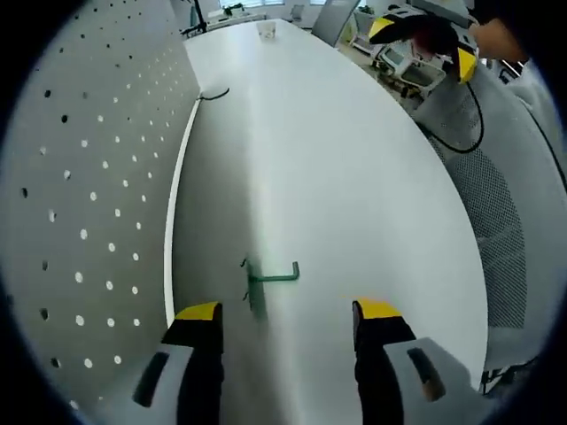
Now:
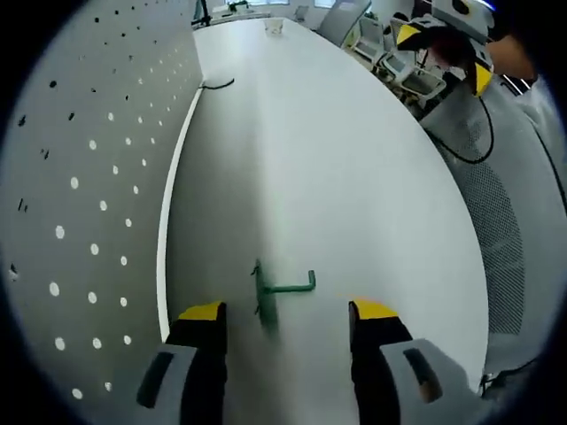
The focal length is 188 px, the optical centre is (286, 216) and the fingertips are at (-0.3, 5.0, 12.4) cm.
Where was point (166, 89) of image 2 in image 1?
[164, 106]
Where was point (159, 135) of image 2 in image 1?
[161, 149]
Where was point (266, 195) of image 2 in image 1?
[258, 197]
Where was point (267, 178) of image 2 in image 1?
[260, 181]
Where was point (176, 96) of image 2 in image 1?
[174, 112]
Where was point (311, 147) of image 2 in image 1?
[301, 149]
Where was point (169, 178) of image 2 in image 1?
[172, 190]
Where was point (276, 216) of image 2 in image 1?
[265, 215]
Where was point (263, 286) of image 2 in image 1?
[251, 276]
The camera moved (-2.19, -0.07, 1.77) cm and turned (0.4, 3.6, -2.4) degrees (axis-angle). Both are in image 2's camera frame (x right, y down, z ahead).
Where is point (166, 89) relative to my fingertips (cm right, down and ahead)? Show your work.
In image 1: (164, 106)
Lens distortion: large, but it has little effect on this depth
Corrected for the turn = (164, 106) rotated by (-0.4, -3.6, 2.4) degrees = (152, 98)
Shift in x = 152 - 166 = -14 px
Pixels from centre = 152 - 286 = -134 px
Depth = (focal length * move right - pixels from centre * move ahead) / shift = (188 * (-2.19) - (-134) * 1.77) / (-14) = (-411.72 - (-237.18)) / (-14) = -174.54 / (-14) = 12.5 cm
Right of the camera: about -11.9 cm
Down from the camera: about -12.5 cm
Offset = (right, down, depth) - fingertips = (-11.9, -12.5, 12.5) - (-0.3, 5.0, 12.4) = (-11.6, -17.5, 0.1) cm
Would closing now pinch that exact spot? no
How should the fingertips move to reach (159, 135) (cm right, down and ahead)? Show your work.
In image 1: (161, 149)
Lens distortion: too large to triangulate
Depth by eye: about 13.4 cm
Right of the camera: about -11.8 cm
Down from the camera: about -7.6 cm
Offset = (right, down, depth) - fingertips = (-11.8, -7.6, 13.4) - (-0.3, 5.0, 12.4) = (-11.5, -12.6, 1.0) cm
Would closing now pinch that exact spot? no
